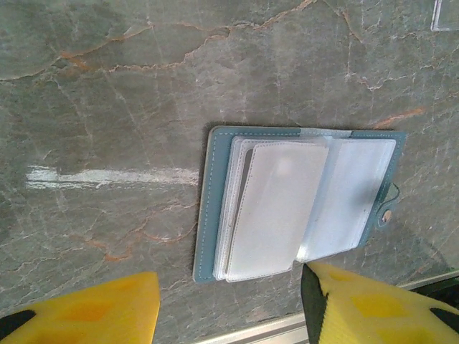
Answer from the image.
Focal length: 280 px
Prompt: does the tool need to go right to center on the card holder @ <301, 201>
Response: yes

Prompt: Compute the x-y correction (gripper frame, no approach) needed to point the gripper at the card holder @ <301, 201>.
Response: right by 4.5 centimetres, then down by 2.2 centimetres

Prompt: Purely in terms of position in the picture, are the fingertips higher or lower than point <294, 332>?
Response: higher

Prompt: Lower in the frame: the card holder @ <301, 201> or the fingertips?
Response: the fingertips

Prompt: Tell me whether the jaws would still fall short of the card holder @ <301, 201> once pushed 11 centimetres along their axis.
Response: no

